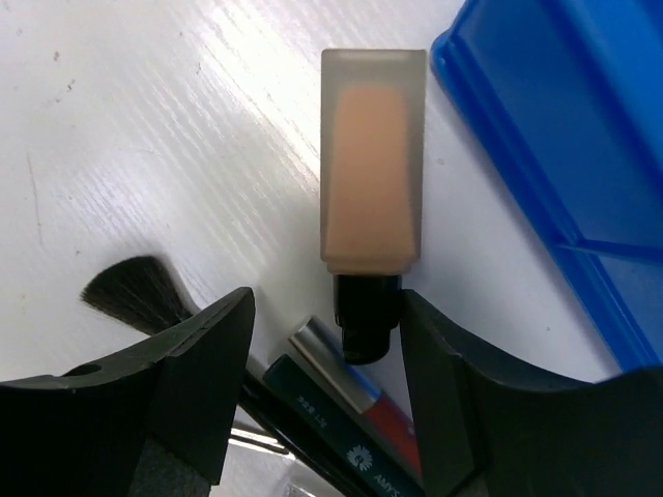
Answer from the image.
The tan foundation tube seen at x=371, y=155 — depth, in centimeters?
Approx. 12.8 cm.
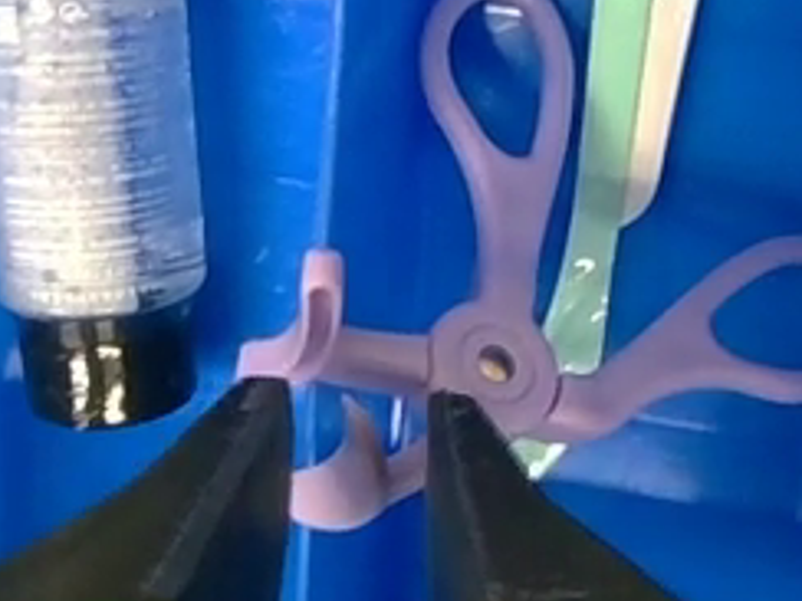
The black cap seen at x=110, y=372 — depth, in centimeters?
Approx. 21.0 cm.
